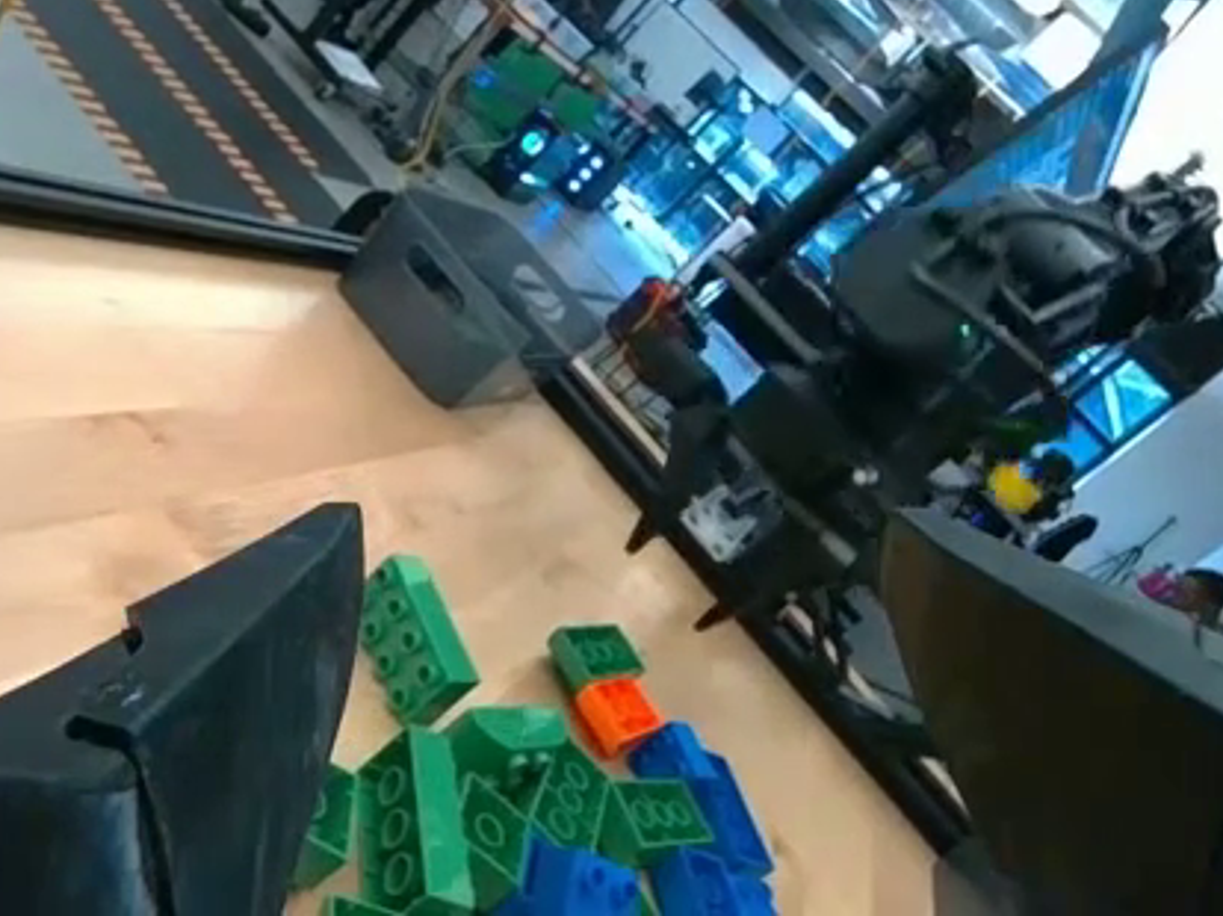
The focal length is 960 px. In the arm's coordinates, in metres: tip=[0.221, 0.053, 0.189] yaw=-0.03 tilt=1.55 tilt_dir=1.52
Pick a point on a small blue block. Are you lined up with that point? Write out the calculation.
Small blue block: at (716, 787)
Where the gripper would land if it went straight down: below the image
Error right in the image ≈ 0.272 m
Error up in the image ≈ 0.283 m
Image right, in the arm's axes = (cos(yaw), sin(yaw)) = (cos(-0.03), sin(-0.03)) = (1.000, -0.030)
Image up, in the arm's axes = (-sin(yaw), cos(yaw)) = (0.030, 1.000)
Move = error right × image right + error up × image up = 0.272 × (1.000, -0.030) + 0.283 × (0.030, 1.000) = (0.280, 0.275) m
Target = tip + move = (0.221, 0.053) + (0.280, 0.275) = (0.501, 0.328) m
Distance to move = √(0.280² + 0.275²) = 0.392 m
Lined up (within 0.02 m)? 0.392 ≥ 0.02, so no
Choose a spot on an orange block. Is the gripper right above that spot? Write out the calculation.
Orange block: at (618, 713)
Where the gripper would land if it went straight down: below the image
Error right in the image ≈ 0.205 m
Error up in the image ≈ 0.288 m
Image right, in the arm's axes = (cos(yaw), sin(yaw)) = (cos(-0.03), sin(-0.03)) = (1.000, -0.030)
Image up, in the arm's axes = (-sin(yaw), cos(yaw)) = (0.030, 1.000)
Move = error right × image right + error up × image up = 0.205 × (1.000, -0.030) + 0.288 × (0.030, 1.000) = (0.214, 0.282) m
Target = tip + move = (0.221, 0.053) + (0.214, 0.282) = (0.435, 0.335) m
Distance to move = √(0.214² + 0.282²) = 0.354 m
Lined up (within 0.02 m)? 0.354 ≥ 0.02, so no
